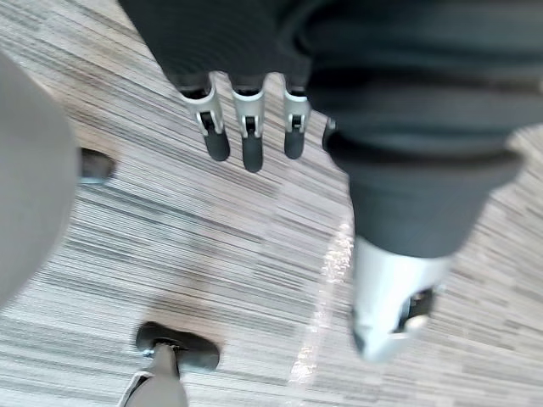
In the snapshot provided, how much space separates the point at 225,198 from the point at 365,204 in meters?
0.497

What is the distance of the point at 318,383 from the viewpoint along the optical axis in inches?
25.87

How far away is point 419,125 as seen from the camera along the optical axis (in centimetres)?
6.7

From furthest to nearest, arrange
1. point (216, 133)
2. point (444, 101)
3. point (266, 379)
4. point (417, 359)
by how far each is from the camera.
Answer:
point (417, 359), point (266, 379), point (216, 133), point (444, 101)

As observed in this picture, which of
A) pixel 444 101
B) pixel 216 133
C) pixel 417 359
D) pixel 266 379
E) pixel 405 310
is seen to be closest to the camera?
pixel 444 101

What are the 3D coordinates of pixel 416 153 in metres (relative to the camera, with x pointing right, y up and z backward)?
(0.037, 0.015, -0.071)

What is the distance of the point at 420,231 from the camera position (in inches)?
3.23

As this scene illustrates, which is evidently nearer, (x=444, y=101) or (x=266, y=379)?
(x=444, y=101)

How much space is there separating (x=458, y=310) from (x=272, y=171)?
2.291 ft

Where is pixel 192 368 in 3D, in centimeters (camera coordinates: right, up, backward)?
(-18.7, -33.9, -56.1)

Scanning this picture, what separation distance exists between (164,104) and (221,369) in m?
0.574

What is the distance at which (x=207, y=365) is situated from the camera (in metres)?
0.571

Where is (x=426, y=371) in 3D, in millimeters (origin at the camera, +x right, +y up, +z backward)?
(424, -466, -756)

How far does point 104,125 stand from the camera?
19.05 inches

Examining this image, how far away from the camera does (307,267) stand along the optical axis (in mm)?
628

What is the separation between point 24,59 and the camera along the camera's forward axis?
0.436 m

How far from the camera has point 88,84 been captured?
0.471m

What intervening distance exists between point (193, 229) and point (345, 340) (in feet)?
1.563

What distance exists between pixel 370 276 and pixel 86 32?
629mm

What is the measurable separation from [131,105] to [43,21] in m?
0.187

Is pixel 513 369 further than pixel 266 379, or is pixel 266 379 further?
pixel 513 369

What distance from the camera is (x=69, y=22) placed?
18.00 inches

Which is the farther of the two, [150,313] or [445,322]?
[445,322]
